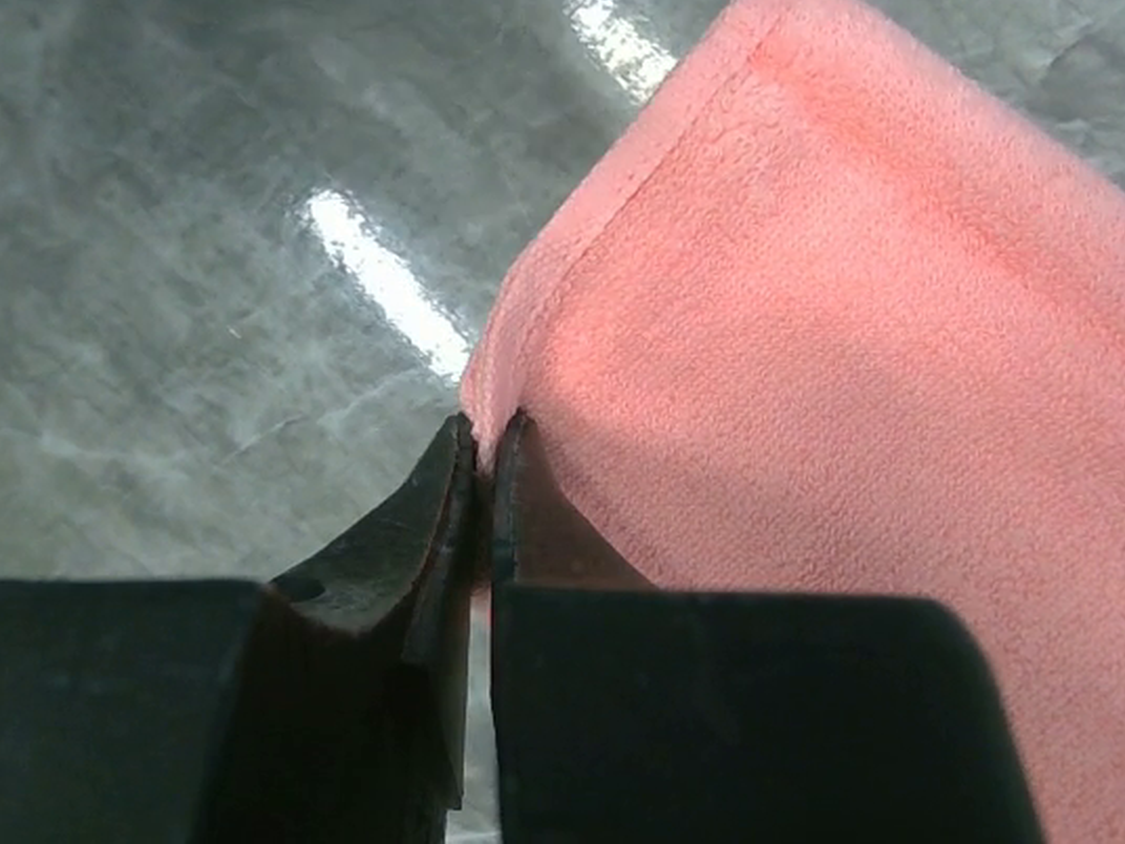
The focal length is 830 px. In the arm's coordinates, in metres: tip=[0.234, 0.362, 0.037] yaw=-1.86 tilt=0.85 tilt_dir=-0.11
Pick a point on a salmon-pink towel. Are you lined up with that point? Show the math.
Salmon-pink towel: at (836, 339)
Going straight down, the gripper lands at: (521, 418)
Gap right in the image ≈ 0.062 m
Gap up in the image ≈ 0.017 m
Image right, in the arm's axes = (cos(yaw), sin(yaw)) = (cos(-1.86), sin(-1.86)) = (-0.285, -0.958)
Image up, in the arm's axes = (-sin(yaw), cos(yaw)) = (0.958, -0.285)
Move = gap right * image right + gap up * image up = 0.062 * (-0.285, -0.958) + 0.017 * (0.958, -0.285) = (-0.001, -0.064) m
Target = tip + move = (0.234, 0.362) + (-0.001, -0.064) = (0.233, 0.298) m
Length of the move = sqrt((-0.001)^2 + (-0.064)^2) = 0.064 m
Lined up (within 0.02 m)? 0.064 >= 0.02, so no
